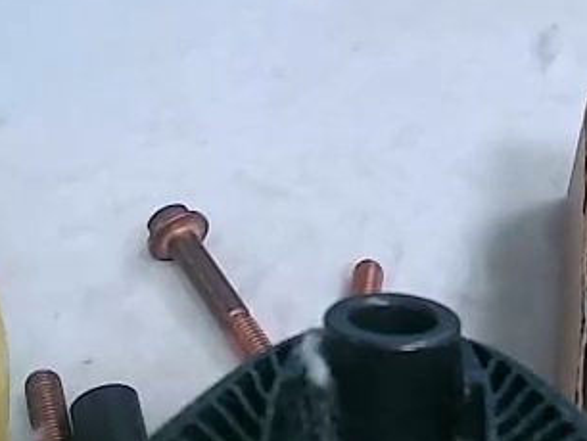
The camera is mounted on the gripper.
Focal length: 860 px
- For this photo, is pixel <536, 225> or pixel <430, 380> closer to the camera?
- pixel <430, 380>
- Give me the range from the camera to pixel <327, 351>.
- 120 millimetres
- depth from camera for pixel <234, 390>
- 115 millimetres
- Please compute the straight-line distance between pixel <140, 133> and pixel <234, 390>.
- 231 millimetres
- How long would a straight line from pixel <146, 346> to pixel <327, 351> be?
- 159 millimetres
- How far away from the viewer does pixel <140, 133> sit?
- 334 millimetres
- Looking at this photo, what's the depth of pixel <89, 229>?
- 304 millimetres
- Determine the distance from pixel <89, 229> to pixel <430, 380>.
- 208 millimetres
